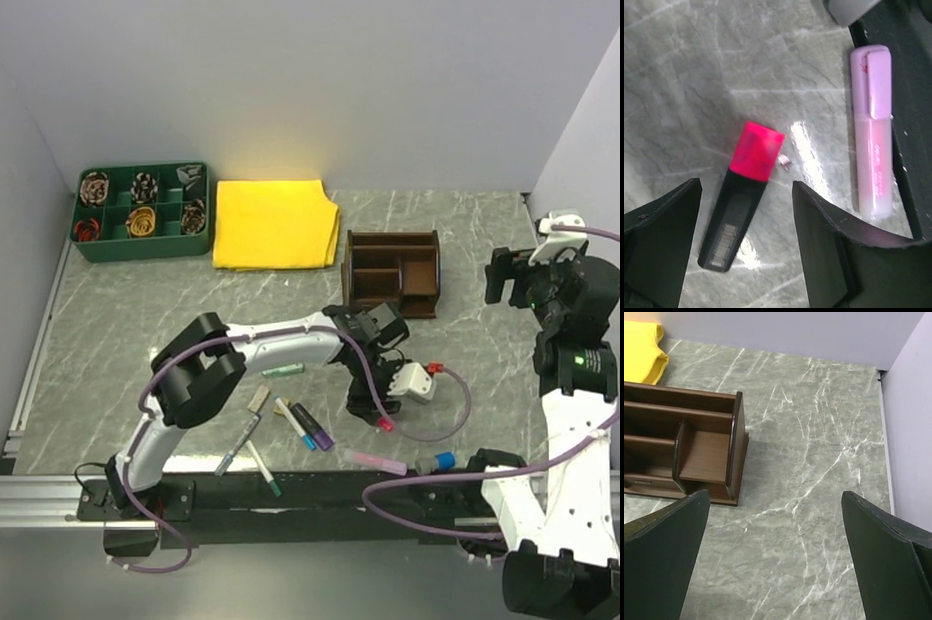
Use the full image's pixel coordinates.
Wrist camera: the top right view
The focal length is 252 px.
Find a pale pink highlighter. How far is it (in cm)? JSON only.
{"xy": [871, 141], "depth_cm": 16.5}
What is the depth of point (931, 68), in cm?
17.1
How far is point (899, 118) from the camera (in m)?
0.177
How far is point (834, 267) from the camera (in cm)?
7.2
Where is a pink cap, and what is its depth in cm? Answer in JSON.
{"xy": [757, 152], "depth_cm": 15.4}
